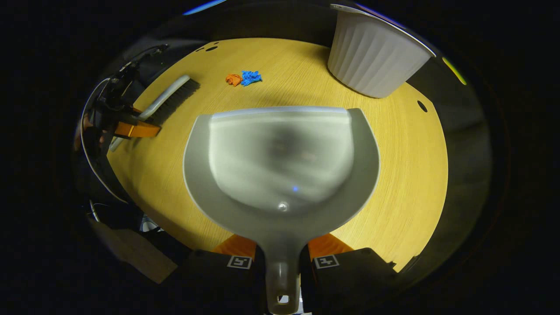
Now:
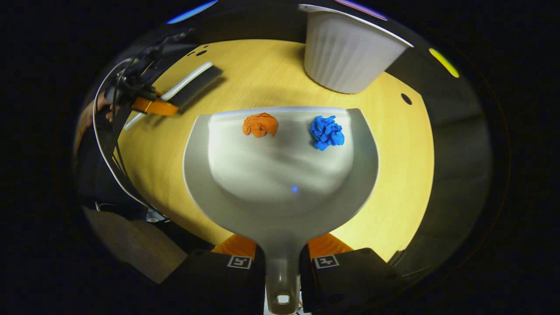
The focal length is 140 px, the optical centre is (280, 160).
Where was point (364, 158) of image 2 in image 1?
moved
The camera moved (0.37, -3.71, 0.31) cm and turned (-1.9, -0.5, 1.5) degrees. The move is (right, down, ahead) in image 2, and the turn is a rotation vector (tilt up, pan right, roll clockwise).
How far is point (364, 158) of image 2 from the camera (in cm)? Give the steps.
In image 1: it moved, so can't triangulate
Depth by eye ~ 14.1 cm
